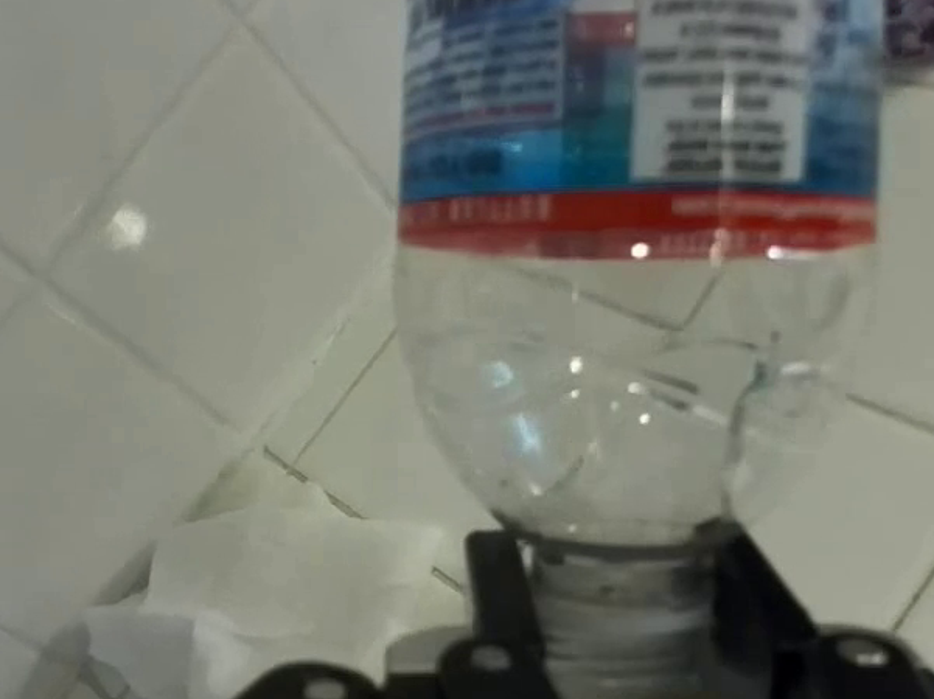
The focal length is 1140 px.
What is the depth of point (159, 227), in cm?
38.4
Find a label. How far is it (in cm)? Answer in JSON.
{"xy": [642, 45], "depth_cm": 13.0}
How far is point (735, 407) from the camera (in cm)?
14.5
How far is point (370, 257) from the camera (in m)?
0.449
